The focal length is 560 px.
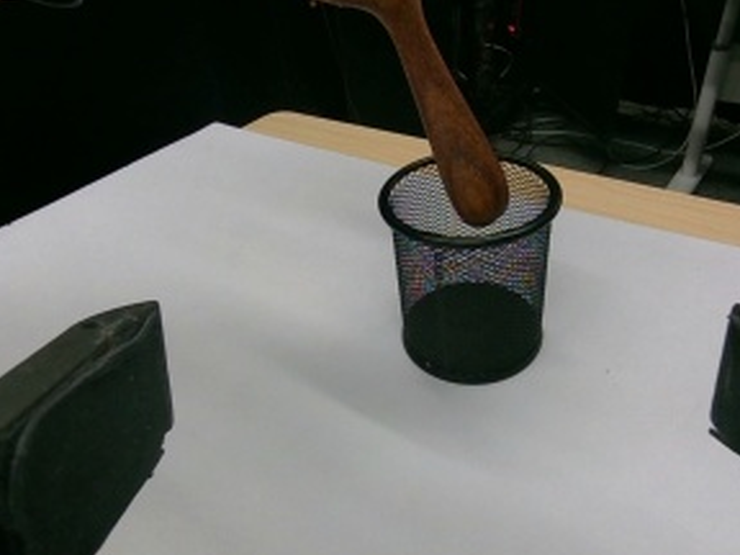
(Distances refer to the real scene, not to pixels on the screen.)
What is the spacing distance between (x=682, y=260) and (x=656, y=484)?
7.00 inches

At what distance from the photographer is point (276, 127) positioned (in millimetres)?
677

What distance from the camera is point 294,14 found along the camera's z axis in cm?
130.1

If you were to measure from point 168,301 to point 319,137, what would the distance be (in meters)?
0.312

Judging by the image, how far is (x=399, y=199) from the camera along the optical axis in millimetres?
295

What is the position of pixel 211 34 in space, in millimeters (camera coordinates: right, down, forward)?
(-301, -464, 1080)

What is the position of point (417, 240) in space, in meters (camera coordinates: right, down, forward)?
(0.022, -0.017, 0.255)

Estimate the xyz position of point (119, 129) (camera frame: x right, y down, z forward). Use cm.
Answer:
(-42.8, -25.3, 97.0)

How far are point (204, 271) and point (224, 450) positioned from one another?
0.169 metres

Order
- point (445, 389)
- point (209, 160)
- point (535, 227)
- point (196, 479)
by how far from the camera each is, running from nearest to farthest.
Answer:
point (535, 227)
point (196, 479)
point (445, 389)
point (209, 160)

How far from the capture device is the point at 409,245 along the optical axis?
26.4 centimetres

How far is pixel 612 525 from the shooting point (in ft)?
0.766

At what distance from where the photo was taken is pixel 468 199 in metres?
0.251

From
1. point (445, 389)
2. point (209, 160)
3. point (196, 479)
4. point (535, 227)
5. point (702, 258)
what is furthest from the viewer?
point (209, 160)

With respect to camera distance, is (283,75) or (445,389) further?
(283,75)

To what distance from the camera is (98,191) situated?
1.792ft

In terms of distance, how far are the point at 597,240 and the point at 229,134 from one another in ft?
1.349

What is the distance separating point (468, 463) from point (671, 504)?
9.0cm

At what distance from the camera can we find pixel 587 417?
27.8 centimetres

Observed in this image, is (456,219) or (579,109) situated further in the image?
(579,109)

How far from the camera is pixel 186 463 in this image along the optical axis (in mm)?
286

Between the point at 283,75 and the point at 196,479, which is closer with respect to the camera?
the point at 196,479

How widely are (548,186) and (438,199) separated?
6.3cm
